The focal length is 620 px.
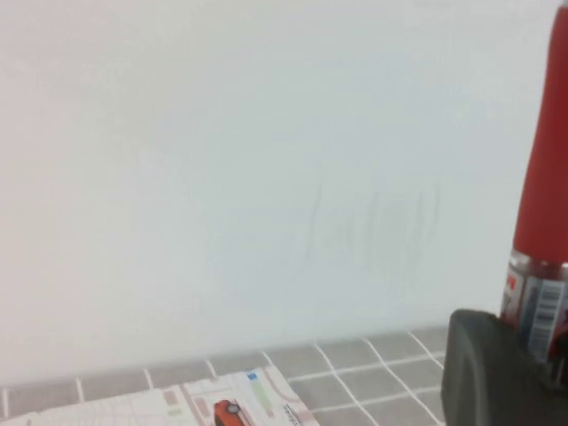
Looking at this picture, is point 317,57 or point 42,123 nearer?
point 42,123

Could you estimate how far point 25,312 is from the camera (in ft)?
1.425

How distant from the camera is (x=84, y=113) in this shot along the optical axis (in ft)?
1.297

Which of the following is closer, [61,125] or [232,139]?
[61,125]

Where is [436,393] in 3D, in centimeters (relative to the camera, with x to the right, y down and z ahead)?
(12.1, 14.3, 49.6)

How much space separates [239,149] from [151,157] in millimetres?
62

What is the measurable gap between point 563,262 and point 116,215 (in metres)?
0.368

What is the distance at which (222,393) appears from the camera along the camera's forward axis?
0.458m

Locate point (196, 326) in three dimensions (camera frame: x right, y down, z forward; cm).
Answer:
(-6.9, 9.0, 49.2)

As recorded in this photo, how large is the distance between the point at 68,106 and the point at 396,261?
29.6 centimetres

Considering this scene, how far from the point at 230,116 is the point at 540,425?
383 millimetres

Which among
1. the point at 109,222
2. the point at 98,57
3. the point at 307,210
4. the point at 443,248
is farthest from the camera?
the point at 443,248

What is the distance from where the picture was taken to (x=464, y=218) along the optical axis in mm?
551

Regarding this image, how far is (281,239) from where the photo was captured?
19.23 inches

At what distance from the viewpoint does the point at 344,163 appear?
1.582 feet

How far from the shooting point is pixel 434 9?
0.459 meters

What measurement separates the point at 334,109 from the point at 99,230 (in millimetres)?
188

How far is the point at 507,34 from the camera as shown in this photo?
1.612 ft

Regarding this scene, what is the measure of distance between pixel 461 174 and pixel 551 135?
1.477ft

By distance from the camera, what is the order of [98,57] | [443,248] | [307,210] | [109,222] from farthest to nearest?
[443,248] → [307,210] → [109,222] → [98,57]

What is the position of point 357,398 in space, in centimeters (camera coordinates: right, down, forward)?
(5.7, 14.3, 48.0)

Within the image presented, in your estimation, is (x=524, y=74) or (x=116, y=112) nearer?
(x=116, y=112)

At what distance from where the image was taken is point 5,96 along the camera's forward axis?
375mm
